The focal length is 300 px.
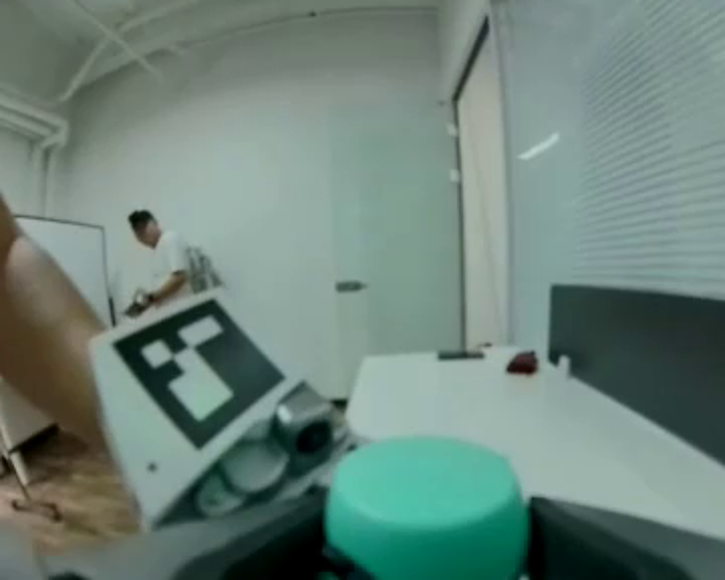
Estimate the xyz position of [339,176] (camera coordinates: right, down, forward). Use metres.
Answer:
(-0.185, -0.853, 2.305)

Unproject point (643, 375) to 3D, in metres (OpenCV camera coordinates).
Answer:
(0.527, 0.140, 0.404)

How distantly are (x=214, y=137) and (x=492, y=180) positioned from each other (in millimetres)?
2277

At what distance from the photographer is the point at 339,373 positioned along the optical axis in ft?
7.86

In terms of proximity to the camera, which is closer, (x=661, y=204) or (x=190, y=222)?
(x=661, y=204)

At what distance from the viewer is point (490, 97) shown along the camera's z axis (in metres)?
1.54

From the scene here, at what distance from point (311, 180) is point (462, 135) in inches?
45.64

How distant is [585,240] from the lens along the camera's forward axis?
66.7 cm

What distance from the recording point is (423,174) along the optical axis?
7.132 ft

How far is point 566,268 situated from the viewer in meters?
0.76

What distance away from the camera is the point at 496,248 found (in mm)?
1997

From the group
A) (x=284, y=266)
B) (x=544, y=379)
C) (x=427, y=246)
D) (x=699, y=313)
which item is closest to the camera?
(x=699, y=313)

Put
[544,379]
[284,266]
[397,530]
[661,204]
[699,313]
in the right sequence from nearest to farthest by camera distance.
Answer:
[397,530] < [699,313] < [661,204] < [544,379] < [284,266]

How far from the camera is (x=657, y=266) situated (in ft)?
1.38

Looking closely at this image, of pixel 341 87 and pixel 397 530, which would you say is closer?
pixel 397 530

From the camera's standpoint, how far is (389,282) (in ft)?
7.40

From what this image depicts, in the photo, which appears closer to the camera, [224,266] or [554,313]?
[554,313]

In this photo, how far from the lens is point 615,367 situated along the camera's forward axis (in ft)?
1.61

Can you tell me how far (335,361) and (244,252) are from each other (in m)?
1.15

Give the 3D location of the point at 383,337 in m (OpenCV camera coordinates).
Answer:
(0.157, 0.356, 2.286)

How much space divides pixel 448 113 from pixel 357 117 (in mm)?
672

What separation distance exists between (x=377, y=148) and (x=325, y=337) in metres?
1.49

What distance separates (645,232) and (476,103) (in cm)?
168.2
